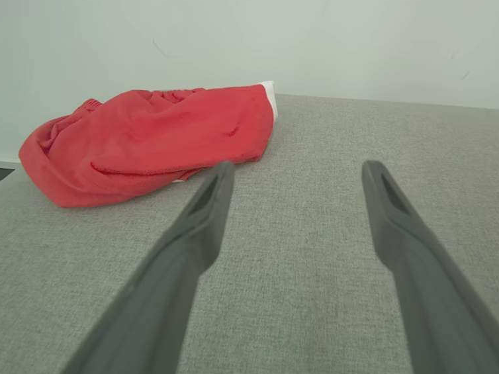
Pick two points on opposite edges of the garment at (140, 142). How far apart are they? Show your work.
Real size ≈ 22.3 cm
Endpoints: (24, 168), (275, 113)
Size in pixels = √((275 − 24)² + (168 − 113)²) = 257 px
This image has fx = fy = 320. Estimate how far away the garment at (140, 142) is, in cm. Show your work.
Depth = focal length × real size / size in pixels = 320 × 22.3 / 257 = 27.8 cm
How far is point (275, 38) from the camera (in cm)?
58.1
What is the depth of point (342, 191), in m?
0.270
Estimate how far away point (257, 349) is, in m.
0.175
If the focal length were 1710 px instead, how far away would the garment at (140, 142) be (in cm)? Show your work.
Depth = focal length × real size / size in pixels = 1710 × 22.3 / 257 = 148.4 cm
